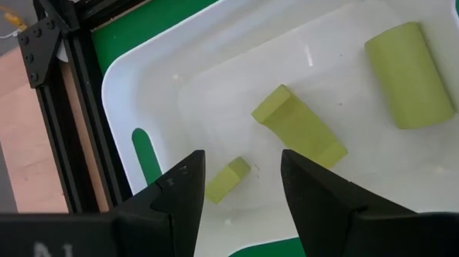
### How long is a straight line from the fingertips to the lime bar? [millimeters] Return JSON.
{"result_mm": 78}

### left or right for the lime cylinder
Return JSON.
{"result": "right"}

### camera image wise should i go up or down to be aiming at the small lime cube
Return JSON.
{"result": "down"}

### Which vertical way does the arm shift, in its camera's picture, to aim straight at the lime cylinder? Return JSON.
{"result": "up"}

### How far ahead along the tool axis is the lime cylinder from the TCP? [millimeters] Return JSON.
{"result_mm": 50}

